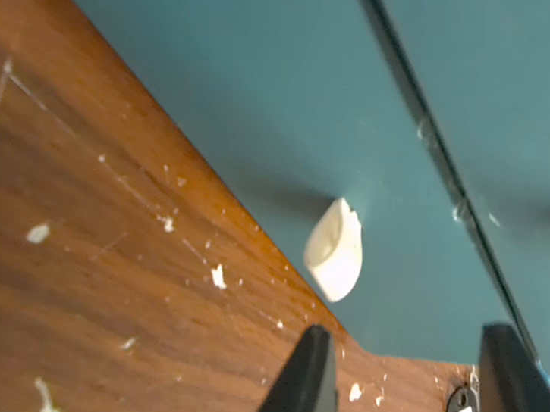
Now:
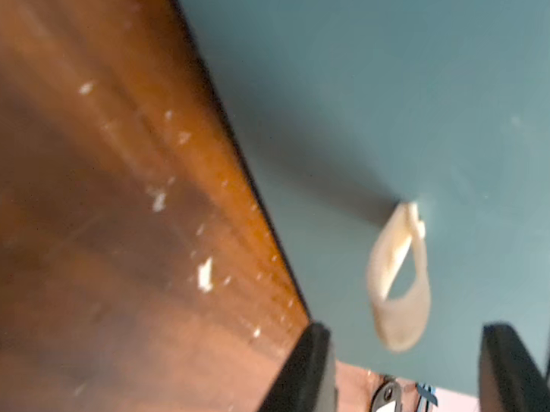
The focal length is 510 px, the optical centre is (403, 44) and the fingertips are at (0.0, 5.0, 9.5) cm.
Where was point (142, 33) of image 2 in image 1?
[136, 119]
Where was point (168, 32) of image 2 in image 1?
[156, 115]
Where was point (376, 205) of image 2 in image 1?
[319, 204]
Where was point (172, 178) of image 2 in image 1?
[176, 209]
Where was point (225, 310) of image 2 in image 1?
[243, 304]
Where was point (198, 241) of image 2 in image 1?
[207, 252]
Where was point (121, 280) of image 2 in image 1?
[148, 276]
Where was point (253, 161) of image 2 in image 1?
[237, 192]
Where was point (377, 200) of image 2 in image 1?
[318, 200]
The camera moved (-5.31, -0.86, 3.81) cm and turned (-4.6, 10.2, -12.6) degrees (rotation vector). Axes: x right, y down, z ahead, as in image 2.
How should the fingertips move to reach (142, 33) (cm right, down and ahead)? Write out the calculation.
Same point in image 1: (136, 119)
Lens distortion: small
With the camera's turn undone = (136, 119) rotated by (4.6, -10.2, 12.6) degrees = (2, 7)
Disparity in x = 2 - 142 = -140 px
Pixels from centre = 2 - 403 = -401 px
Depth = (focal length * move right - pixels from centre * move ahead) / disparity = (510 * (-5.31) - (-401) * 3.81) / (-140) = (-2708.1 - (-1527.81)) / (-140) = -1180.29 / (-140) = 8.4 cm
Right of the camera = (x - centre x) * depth / focal length = (142 - 403) * 8.4 / 510 = -4.3 cm
Down from the camera = (y - centre y) * depth / focal length = (33 - 44) * 8.4 / 510 = -0.2 cm
From the fingertips = (right, down, depth) - fingertips = (-4.3, -0.2, 8.4) - (0.0, 5.0, 9.5) = (-4.3, -5.2, -1.1) cm
Is that point where the fingertips would close? no
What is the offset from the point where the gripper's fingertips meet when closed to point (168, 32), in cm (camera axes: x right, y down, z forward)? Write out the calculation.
Same point in image 1: (156, 115)
Lens distortion: small
With the camera's turn undone = (156, 115) rotated by (4.6, -10.2, 12.6) degrees = (27, 7)
Disparity in x = 27 - 168 = -141 px
Pixels from centre = 27 - 403 = -376 px
Depth = (focal length * move right - pixels from centre * move ahead) / disparity = (510 * (-5.31) - (-376) * 3.81) / (-141) = (-2708.1 - (-1432.56)) / (-141) = -1275.54 / (-141) = 9.0 cm
Right of the camera = (x - centre x) * depth / focal length = (168 - 403) * 9.0 / 510 = -4.1 cm
Down from the camera = (y - centre y) * depth / focal length = (32 - 44) * 9.0 / 510 = -0.2 cm
From the fingertips = (right, down, depth) - fingertips = (-4.1, -0.2, 9.0) - (0.0, 5.0, 9.5) = (-4.1, -5.2, -0.5) cm
Is that point where the fingertips would close? no
